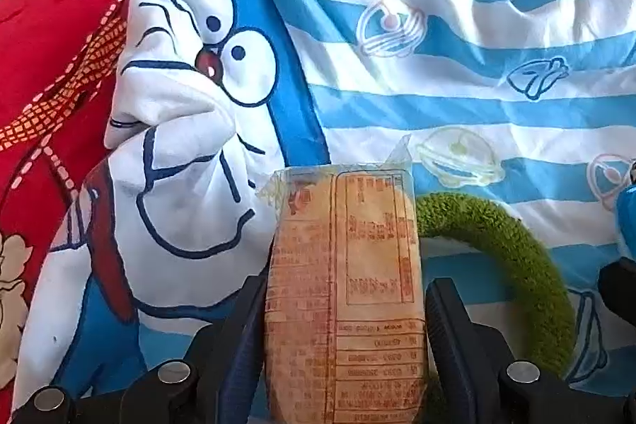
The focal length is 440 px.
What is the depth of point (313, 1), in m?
0.175
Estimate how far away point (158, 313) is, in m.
0.126
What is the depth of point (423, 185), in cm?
17.7
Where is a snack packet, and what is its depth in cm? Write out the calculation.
Pixel: (344, 299)
Opposite edges: (263, 316), (423, 306)
Span in the image = sqrt((423 - 263)**2 + (316 - 306)**2) = 160 px
Physical span ~ 3.8 cm
Distance = focal length * physical span / span in the image = 440 * 3.8 / 160 = 10.4 cm
